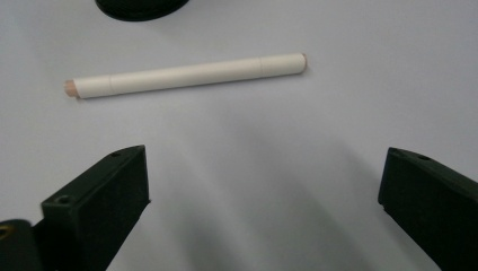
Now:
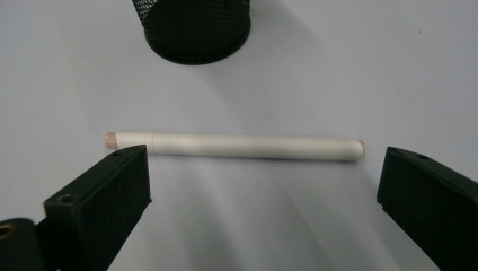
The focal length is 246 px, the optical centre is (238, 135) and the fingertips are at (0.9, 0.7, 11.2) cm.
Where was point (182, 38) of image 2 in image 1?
out of view
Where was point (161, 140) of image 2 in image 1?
[118, 79]
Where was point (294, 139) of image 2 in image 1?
[240, 61]
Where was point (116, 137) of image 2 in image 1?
[75, 83]
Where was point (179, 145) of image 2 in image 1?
[135, 82]
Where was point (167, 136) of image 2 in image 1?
[123, 75]
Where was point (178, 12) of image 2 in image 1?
out of view
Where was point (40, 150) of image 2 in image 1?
out of view
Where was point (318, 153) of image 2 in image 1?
[264, 68]
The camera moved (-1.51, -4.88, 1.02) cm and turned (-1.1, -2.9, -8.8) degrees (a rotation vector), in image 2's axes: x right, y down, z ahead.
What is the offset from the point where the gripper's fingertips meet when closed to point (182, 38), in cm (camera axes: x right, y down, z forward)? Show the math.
Same point in image 1: out of view, so can't triangulate
Depth ~ 15.9 cm
Right of the camera = (x - centre x) * depth / focal length = (182 - 238) * 15.9 / 246 = -3.6 cm
Down from the camera = (y - centre y) * depth / focal length = (38 - 135) * 15.9 / 246 = -6.3 cm
From the fingertips = (right, down, depth) - fingertips = (-3.6, -6.3, 15.9) - (0.9, 0.7, 11.2) = (-4.5, -7.0, 4.7) cm
Between the fingers? no
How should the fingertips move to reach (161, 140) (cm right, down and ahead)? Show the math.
Same point in image 1: (118, 79)
Lens distortion: small
Without the rotation = (118, 79) rotated by (1.1, 2.9, 8.8) degrees = (142, 59)
Shift in y = 59 - 140 = -81 px
Pixels from centre = 59 - 135 = -76 px
Depth = (focal length * move down - pixels from centre * move ahead) / shift = (246 * (-4.88) - (-76) * 1.02) / (-81) = (-1200.48 - (-77.52)) / (-81) = -1122.96 / (-81) = 13.9 cm
Right of the camera = (x - centre x) * depth / focal length = (161 - 238) * 13.9 / 246 = -4.4 cm
Down from the camera = (y - centre y) * depth / focal length = (140 - 135) * 13.9 / 246 = 0.3 cm
From the fingertips = (right, down, depth) - fingertips = (-4.4, 0.3, 13.9) - (0.9, 0.7, 11.2) = (-5.3, -0.4, 2.7) cm
Between the fingers? no
